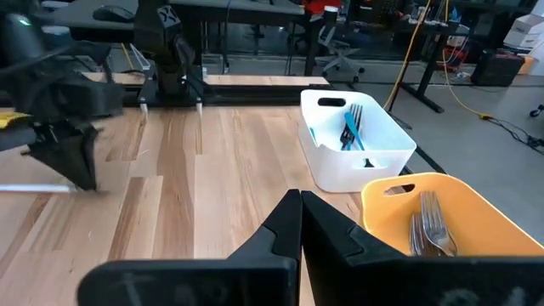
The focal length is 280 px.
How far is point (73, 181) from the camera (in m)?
0.34
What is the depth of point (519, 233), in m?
0.27
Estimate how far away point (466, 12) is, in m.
4.06
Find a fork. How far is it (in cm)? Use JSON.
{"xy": [435, 229], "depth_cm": 32.9}
